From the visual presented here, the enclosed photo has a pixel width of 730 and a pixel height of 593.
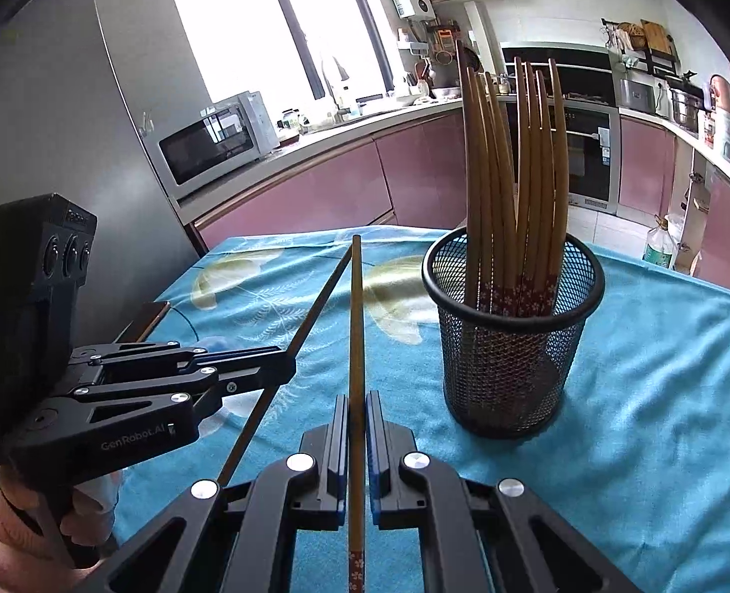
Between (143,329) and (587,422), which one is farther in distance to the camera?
(143,329)

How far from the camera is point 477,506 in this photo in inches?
2.43

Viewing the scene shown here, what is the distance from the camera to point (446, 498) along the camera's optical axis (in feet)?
0.200

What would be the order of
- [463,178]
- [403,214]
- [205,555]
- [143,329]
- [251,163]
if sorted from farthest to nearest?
1. [463,178]
2. [403,214]
3. [251,163]
4. [143,329]
5. [205,555]

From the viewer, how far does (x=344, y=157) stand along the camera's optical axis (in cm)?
98.6

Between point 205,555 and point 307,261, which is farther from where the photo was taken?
point 307,261

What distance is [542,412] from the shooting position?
0.149 meters

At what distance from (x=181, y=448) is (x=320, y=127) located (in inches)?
63.25

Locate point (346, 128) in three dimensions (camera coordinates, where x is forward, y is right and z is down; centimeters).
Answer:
(100.4, -6.0, -61.6)

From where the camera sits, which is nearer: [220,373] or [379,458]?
[379,458]

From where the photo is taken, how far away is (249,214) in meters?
0.791

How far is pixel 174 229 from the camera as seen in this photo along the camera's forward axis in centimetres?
57.7

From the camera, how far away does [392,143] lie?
3.732 feet

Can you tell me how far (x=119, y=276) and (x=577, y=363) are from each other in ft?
2.454

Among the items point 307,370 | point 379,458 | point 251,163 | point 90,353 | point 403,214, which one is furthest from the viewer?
point 403,214

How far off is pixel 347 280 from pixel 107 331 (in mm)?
563

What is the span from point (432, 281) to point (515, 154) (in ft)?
7.703

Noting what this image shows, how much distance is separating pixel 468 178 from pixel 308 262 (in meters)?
0.260

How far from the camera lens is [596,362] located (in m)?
0.173

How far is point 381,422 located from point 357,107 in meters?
1.854

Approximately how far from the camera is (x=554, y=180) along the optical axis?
5.41 inches

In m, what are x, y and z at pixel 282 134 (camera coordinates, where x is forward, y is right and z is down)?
(1.232, -0.363, -0.750)

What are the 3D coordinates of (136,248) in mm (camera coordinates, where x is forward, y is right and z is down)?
(517, -481, -115)
